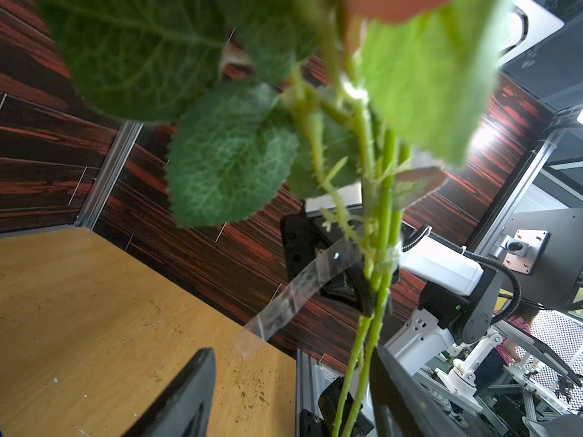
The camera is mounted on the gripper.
depth reading for the surface at column 269, row 177 (cm):
7.4
deeper of the surface at column 458, row 308 and the surface at column 541, row 122:
surface at column 541, row 122
the surface at column 268, row 270 depth (cm):
71.1
the surface at column 145, row 282 distance to camera (cm):
61.8
the surface at column 104, row 422 observed depth (cm):
32.3
point-to-point distance the surface at column 269, row 177–the surface at column 503, row 83 (cm):
86.4
lens-to-surface at column 503, row 83 distance (cm):
65.3
